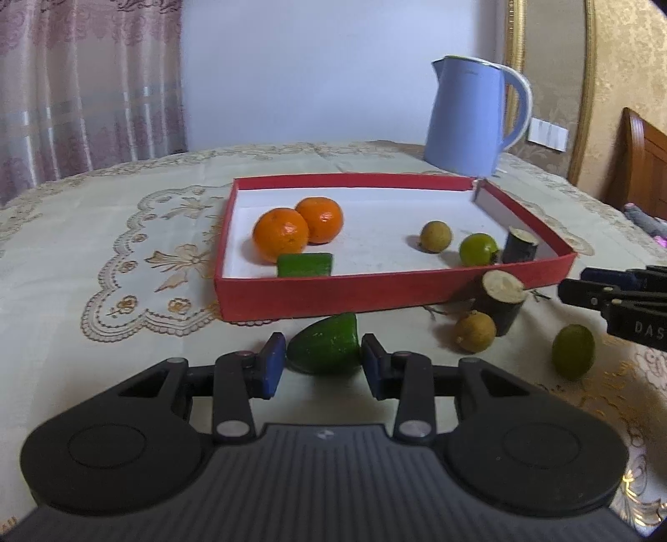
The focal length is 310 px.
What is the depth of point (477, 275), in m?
0.200
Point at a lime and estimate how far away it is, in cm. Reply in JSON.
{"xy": [573, 351], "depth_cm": 14.0}
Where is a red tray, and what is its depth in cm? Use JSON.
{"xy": [316, 294], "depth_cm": 18.6}
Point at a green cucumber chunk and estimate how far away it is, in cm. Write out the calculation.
Pixel: (304, 264)
Endpoints: (276, 266), (332, 264)
Size in pixels = √((332 − 276)² + (266 − 264)²) = 56 px
Actual size ≈ 3.4 cm
Depth = focal length × actual size / size in pixels = 310 × 3.4 / 56 = 18.8 cm
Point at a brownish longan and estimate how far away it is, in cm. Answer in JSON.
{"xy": [435, 237], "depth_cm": 26.2}
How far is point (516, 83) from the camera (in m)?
0.432
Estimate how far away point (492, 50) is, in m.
0.812
